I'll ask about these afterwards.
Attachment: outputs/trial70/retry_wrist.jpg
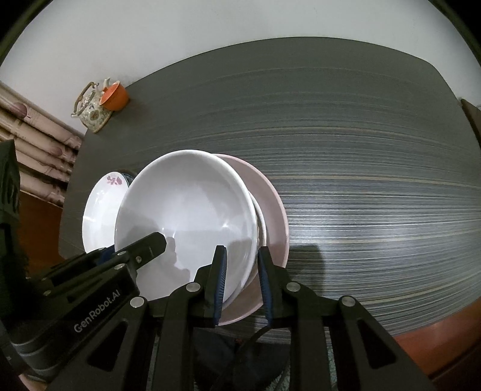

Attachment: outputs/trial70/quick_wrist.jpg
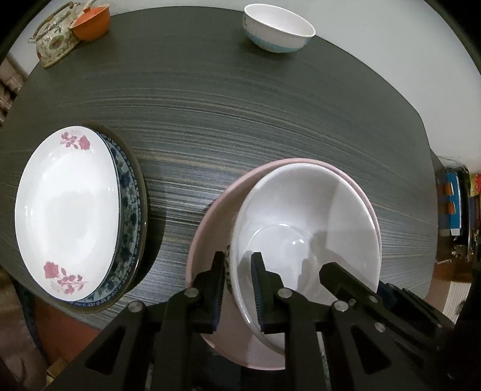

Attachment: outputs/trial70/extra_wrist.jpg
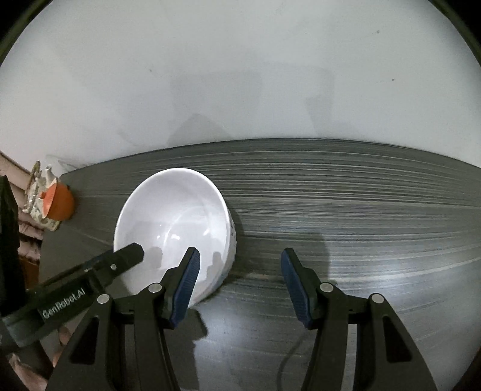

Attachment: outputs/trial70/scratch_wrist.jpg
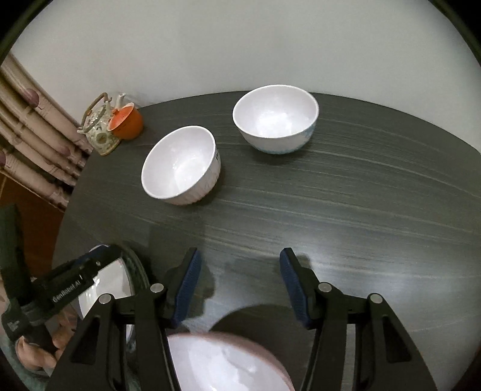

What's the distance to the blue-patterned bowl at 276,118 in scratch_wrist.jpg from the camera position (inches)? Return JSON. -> {"value_in": 10.9}
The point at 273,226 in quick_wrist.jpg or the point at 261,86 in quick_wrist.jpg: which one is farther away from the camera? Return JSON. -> {"value": "point at 261,86 in quick_wrist.jpg"}
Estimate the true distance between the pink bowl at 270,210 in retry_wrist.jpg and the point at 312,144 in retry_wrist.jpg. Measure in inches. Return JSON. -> {"value_in": 4.9}
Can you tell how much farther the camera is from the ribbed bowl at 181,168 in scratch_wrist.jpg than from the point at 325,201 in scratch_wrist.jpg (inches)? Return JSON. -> {"value_in": 2.6}
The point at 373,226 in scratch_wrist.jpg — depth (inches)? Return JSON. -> {"value_in": 7.4}
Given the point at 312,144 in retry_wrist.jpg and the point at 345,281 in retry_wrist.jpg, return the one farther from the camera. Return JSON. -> {"value": "point at 312,144 in retry_wrist.jpg"}
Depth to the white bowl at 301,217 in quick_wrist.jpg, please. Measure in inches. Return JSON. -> {"value_in": 6.3}
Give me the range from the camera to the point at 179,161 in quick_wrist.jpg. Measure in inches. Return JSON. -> {"value_in": 7.0}
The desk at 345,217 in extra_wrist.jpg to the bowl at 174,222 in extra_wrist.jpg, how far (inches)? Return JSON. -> {"value_in": 6.8}
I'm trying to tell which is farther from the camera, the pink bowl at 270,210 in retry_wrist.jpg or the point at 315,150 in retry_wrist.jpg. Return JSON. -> {"value": "point at 315,150 in retry_wrist.jpg"}
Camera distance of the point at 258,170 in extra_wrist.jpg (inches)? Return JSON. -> {"value_in": 7.7}
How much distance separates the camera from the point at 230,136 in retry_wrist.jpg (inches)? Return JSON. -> {"value_in": 10.3}
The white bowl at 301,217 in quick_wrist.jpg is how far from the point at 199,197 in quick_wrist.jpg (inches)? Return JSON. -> {"value_in": 3.8}
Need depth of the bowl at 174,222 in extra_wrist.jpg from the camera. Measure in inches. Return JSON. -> {"value_in": 7.4}
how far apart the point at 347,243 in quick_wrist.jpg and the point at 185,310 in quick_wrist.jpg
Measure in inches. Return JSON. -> {"value_in": 6.0}
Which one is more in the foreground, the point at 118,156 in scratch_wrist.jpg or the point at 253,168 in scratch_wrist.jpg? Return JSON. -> {"value": "point at 253,168 in scratch_wrist.jpg"}
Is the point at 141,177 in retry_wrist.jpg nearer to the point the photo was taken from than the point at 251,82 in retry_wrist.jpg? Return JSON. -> {"value": true}
